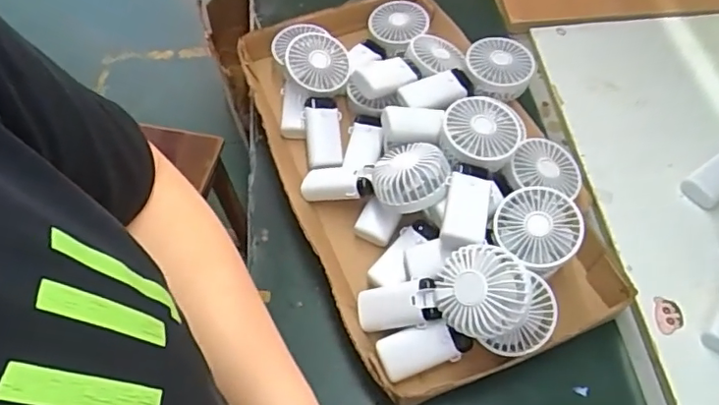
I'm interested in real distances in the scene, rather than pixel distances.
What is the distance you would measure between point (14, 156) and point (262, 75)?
25.87 inches

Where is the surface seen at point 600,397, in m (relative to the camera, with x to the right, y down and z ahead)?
(0.245, 0.198, 0.562)

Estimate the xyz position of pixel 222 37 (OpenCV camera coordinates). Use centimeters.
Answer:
(-36.9, -44.3, 148.8)

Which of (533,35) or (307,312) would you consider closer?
(307,312)

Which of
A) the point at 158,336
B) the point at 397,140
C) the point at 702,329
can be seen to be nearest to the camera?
the point at 158,336

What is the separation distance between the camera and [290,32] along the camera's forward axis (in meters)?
0.794

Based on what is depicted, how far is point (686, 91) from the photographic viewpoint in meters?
0.741

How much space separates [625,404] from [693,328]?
0.348 feet

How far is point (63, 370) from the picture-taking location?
0.173 meters

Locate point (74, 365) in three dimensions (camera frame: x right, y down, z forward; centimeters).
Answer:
(-9.1, 5.2, 17.6)

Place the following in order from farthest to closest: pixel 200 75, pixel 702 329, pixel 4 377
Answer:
1. pixel 200 75
2. pixel 702 329
3. pixel 4 377

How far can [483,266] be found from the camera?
1.678ft

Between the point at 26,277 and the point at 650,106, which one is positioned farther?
the point at 650,106

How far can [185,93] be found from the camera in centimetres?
181.5

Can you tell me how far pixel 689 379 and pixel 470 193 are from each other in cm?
28.1

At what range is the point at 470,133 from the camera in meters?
0.614

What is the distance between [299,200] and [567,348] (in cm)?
34.6

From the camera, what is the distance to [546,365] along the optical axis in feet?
1.940

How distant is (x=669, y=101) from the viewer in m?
0.742

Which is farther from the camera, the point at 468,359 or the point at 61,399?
the point at 468,359

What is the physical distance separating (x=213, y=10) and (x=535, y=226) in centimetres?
119.0

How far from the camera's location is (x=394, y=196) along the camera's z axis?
1.980 feet

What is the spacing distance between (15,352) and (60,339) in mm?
13
